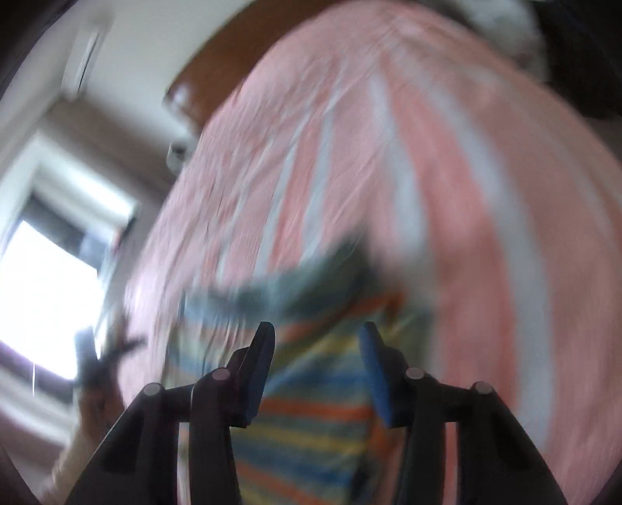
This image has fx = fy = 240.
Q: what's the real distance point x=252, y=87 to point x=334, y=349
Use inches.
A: Somewhere around 56in.
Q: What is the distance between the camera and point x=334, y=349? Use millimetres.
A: I'd say 184mm.
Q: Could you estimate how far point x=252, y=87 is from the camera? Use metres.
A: The depth is 1.05m.
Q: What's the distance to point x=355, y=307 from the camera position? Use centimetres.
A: Close to 19cm.
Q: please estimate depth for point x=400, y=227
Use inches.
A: About 8in.
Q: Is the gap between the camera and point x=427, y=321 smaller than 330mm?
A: yes
